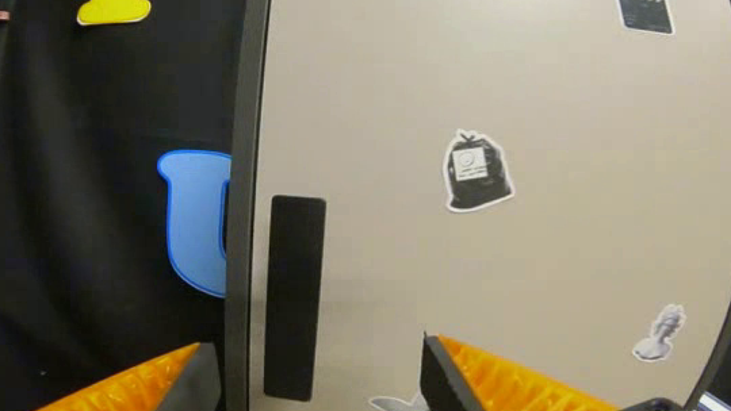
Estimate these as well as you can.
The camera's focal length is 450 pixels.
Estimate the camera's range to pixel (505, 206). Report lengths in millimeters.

207 mm

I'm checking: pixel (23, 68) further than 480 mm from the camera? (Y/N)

Y

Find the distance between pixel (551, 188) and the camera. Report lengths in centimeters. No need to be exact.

21 cm

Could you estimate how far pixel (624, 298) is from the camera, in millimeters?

214 mm

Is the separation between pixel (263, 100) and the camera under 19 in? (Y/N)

Y

